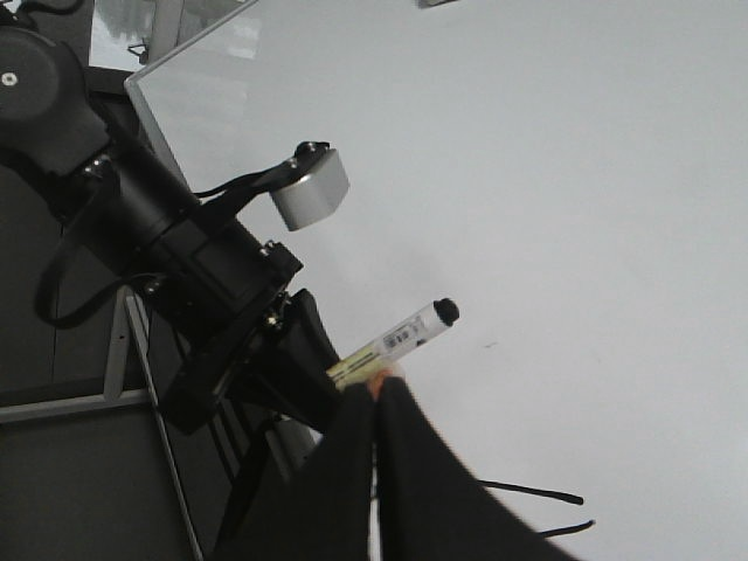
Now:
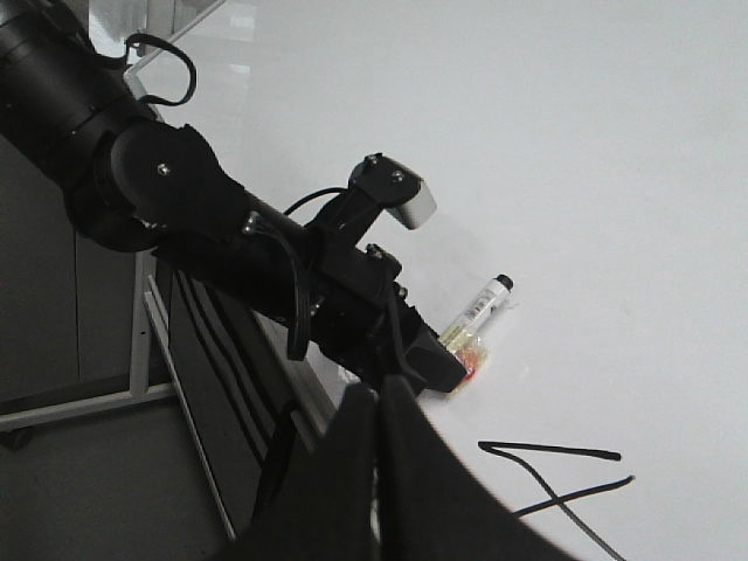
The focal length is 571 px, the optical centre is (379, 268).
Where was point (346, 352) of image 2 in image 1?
moved
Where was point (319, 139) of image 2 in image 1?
hidden
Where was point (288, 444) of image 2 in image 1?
[259, 462]
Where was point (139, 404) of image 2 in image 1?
[112, 409]
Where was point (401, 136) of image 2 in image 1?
[392, 166]
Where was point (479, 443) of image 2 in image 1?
hidden
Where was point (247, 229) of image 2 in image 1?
moved
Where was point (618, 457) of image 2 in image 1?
[581, 501]
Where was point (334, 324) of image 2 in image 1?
moved
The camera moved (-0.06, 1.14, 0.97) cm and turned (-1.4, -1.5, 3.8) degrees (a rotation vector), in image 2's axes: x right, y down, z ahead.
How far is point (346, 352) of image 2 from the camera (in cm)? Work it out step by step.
Match in image 1: it moved, so can't triangulate
Depth by eye ≈ 34.0 cm
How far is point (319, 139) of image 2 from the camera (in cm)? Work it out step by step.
Match in image 1: hidden, so can't triangulate
Depth by eye ≈ 59.4 cm
